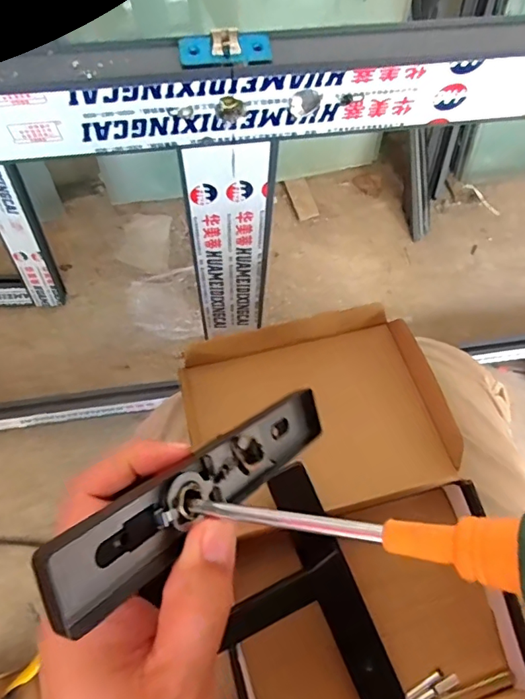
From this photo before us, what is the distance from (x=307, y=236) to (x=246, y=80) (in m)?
0.785

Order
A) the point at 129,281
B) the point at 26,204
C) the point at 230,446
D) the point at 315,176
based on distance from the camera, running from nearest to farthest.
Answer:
the point at 230,446, the point at 26,204, the point at 129,281, the point at 315,176

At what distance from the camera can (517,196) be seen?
116.9 centimetres

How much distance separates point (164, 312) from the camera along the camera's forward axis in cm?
100.3

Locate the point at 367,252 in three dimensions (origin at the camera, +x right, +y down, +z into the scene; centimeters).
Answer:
(23.0, -21.1, 108.7)

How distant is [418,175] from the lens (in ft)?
3.454

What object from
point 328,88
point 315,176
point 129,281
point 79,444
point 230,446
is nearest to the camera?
point 230,446

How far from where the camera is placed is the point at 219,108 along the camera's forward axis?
334mm

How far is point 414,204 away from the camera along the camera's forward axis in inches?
42.43

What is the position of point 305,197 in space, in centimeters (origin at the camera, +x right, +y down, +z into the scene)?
(9.7, -34.6, 113.1)

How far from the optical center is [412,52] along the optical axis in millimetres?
331

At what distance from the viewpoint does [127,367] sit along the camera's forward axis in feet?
3.176

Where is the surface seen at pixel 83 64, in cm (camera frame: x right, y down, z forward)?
(-11.1, -17.7, 30.9)

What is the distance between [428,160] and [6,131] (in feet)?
2.995

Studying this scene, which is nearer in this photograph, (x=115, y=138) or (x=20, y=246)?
(x=115, y=138)

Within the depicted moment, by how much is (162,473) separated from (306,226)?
0.951 metres

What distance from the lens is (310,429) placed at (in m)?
0.300

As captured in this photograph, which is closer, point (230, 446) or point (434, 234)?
point (230, 446)

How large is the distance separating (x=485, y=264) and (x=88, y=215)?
883 millimetres

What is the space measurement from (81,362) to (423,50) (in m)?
0.808

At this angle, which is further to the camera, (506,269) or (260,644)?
(506,269)

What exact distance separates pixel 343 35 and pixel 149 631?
1.158ft

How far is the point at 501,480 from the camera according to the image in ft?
1.302
